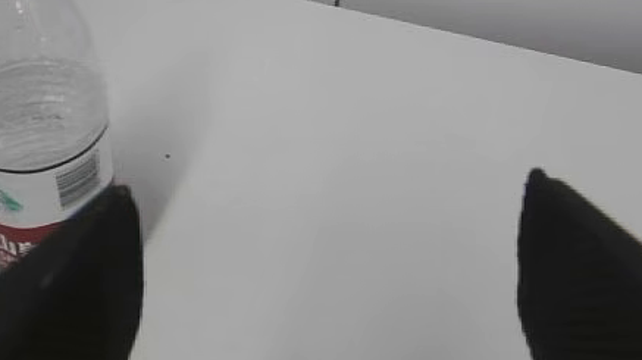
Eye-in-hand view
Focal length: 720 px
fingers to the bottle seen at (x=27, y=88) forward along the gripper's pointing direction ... 156 mm
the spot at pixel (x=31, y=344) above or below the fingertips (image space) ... below
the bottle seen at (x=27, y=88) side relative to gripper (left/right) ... left
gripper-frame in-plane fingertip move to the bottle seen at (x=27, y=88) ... 114 mm to the left, then 46 mm down
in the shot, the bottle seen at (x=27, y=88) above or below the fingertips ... above
